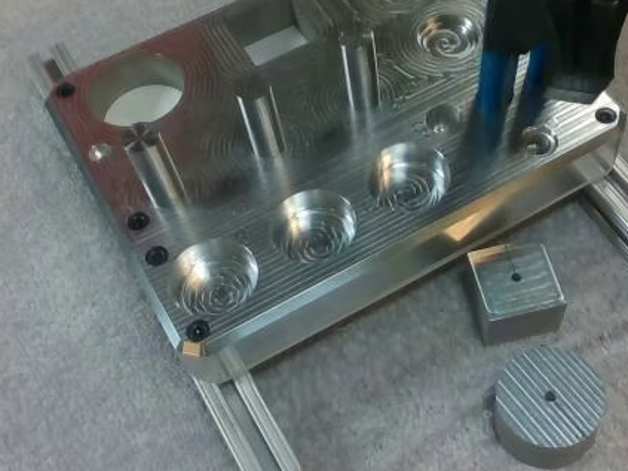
Query: Is the ribbed disc closer to the image's right edge than to its left edge?
Result: yes
Query: Scanning this photo from top to bottom, which of the ribbed disc or the square block at (515, 288) do you reach last?
Result: the ribbed disc
Query: Sliding the camera sideways to get the ribbed disc out of the shot quickest, which way should it move, left or right?
Result: left
Query: Is the strip of image to the left of the square block at (515, 288) wider than the strip to its right?
Result: yes
Query: To tow the square block at (515, 288) further from the centre of the photo, which side of it should the rope be tied to, left or right?
Result: right
